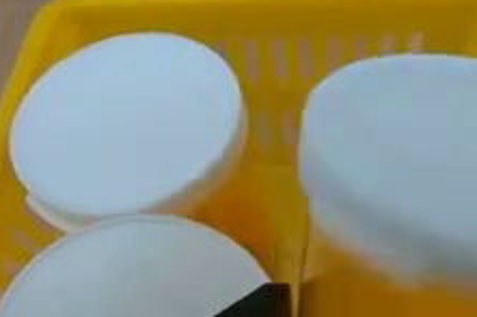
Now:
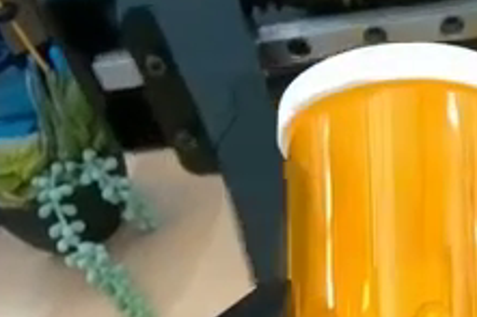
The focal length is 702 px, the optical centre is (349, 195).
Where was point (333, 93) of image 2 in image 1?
moved
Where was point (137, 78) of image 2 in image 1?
out of view
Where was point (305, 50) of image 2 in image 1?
out of view
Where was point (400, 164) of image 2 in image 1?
out of view
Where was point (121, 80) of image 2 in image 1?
out of view
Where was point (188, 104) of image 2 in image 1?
out of view
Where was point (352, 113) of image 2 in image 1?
out of view
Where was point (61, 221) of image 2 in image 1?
out of view
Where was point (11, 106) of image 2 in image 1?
out of view
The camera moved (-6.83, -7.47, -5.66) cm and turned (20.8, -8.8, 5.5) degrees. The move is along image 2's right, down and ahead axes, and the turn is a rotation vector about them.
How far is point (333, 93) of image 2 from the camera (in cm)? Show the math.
Match in image 1: it moved, so can't triangulate
Depth by eye ~ 10.9 cm
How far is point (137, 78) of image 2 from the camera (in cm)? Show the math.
Match in image 1: out of view, so can't triangulate
Depth by eye ~ 19.6 cm
